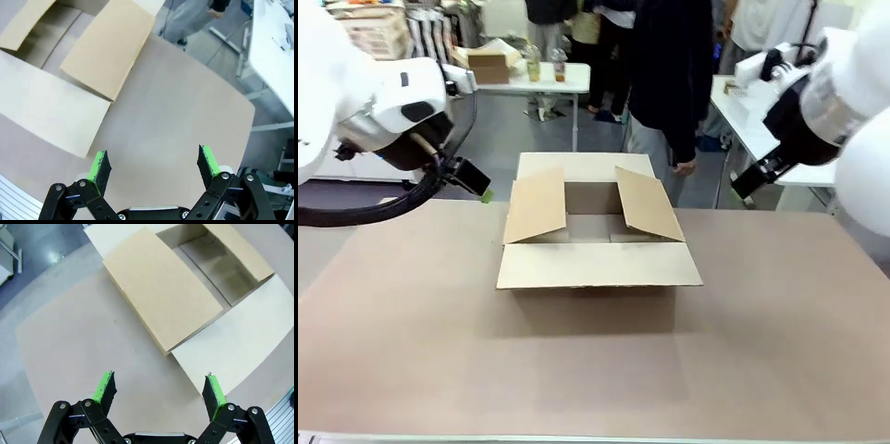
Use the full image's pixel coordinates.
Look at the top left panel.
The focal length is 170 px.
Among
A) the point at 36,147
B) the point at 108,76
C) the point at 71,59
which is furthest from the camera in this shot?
the point at 36,147

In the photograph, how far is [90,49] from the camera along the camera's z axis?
0.29 meters

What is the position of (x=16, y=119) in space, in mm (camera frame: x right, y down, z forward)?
(-256, 12, 257)

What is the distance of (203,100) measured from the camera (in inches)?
19.56

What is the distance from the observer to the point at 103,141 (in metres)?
0.41

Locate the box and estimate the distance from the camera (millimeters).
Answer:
(108, 45), 312 millimeters

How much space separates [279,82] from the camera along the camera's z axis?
0.65m

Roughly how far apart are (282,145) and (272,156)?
0.33 meters

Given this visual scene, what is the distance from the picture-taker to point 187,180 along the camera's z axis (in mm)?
450

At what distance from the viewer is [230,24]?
5.847 ft

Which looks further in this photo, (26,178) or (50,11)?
(50,11)

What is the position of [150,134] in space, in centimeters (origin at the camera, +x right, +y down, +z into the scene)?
(0.8, 5.4, 44.1)

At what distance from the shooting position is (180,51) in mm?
501

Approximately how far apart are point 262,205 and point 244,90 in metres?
1.98

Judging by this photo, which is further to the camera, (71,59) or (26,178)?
(26,178)

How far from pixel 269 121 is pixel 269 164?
55.1cm

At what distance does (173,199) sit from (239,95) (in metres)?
0.42

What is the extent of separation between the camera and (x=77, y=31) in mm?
422
